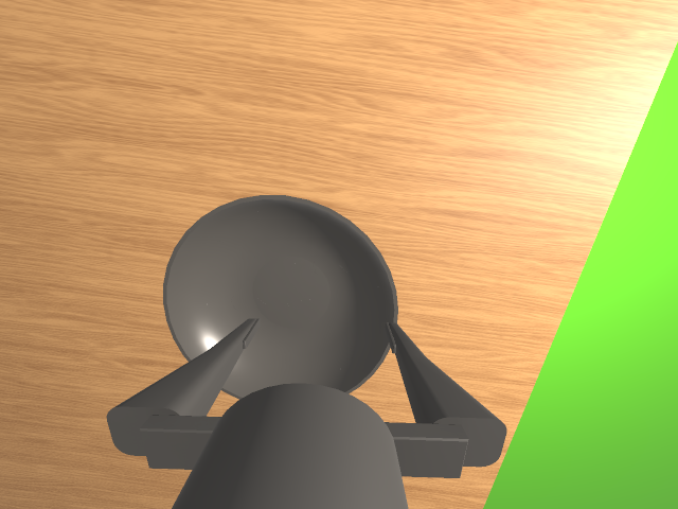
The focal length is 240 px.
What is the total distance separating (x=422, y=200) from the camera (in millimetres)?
202

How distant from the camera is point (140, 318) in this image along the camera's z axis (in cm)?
23.9

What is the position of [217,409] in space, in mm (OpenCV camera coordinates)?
(-135, 173, 266)

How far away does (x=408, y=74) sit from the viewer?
17.9cm

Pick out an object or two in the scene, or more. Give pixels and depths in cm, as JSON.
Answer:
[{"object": "bowl", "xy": [286, 286], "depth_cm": 22.2}]

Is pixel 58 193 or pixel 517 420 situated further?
pixel 517 420

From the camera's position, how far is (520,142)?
18.9 centimetres

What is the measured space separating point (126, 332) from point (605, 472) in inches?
102.68

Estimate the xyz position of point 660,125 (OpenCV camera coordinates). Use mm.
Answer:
(1344, -538, 998)

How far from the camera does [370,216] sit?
0.679 feet

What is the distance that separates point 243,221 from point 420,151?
15.2 cm

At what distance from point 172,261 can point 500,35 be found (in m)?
0.29

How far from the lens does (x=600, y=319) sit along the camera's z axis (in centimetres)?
123.1

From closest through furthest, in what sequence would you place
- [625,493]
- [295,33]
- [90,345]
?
1. [295,33]
2. [90,345]
3. [625,493]

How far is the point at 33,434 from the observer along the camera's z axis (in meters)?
0.28

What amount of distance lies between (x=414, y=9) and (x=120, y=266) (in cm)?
32.4

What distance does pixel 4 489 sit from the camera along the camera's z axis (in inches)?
12.18

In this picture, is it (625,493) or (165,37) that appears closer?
(165,37)
